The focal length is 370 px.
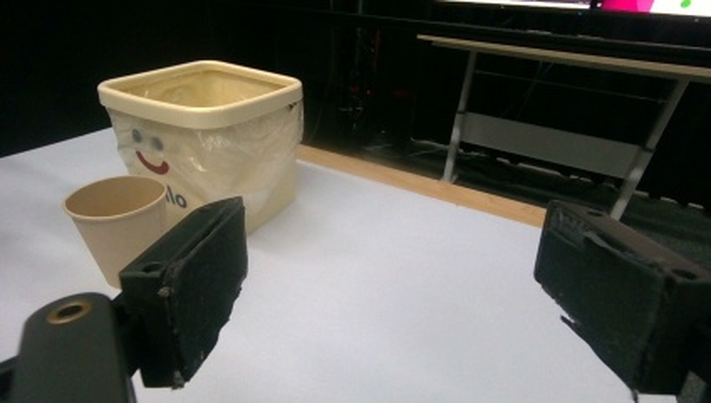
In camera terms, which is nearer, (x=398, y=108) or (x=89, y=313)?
(x=89, y=313)

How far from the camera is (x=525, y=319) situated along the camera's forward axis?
0.32 m

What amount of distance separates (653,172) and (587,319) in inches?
94.05

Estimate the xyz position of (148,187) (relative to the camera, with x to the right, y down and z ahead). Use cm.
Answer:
(-19.0, -1.3, 33.3)

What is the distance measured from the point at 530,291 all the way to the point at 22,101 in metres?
1.09

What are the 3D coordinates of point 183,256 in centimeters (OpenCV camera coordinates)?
(-3.4, 1.1, 7.2)

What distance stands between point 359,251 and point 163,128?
22.1 centimetres

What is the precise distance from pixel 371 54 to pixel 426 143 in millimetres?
624

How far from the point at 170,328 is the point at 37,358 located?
0.02m

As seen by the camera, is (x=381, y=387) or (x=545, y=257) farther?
(x=381, y=387)

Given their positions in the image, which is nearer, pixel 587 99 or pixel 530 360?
pixel 530 360

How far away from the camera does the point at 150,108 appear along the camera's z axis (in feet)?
1.03

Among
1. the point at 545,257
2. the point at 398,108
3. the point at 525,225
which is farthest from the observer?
the point at 398,108

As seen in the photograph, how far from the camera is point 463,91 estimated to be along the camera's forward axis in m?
1.67

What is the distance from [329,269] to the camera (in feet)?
1.18

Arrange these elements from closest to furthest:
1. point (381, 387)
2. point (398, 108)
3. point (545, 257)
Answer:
point (545, 257)
point (381, 387)
point (398, 108)

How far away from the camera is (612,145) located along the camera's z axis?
4.980 feet

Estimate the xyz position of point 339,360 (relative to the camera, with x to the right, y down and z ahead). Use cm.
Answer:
(-1.2, 12.0, 27.4)

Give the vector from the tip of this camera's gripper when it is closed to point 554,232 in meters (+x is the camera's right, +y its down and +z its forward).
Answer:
(0.037, 0.001, -0.029)

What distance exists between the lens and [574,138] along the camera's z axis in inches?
62.20

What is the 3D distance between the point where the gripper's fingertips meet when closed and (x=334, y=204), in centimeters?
35.8

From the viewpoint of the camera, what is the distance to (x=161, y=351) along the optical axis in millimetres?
69

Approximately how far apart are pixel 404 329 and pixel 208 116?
240mm

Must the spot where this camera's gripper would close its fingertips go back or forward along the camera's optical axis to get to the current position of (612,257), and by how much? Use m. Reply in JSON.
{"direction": "back", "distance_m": 0.046}

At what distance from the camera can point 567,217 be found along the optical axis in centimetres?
7.9

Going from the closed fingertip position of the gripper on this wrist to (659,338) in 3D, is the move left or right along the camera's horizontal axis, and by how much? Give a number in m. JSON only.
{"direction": "right", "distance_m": 0.040}

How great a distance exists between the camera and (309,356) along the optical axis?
0.900 feet
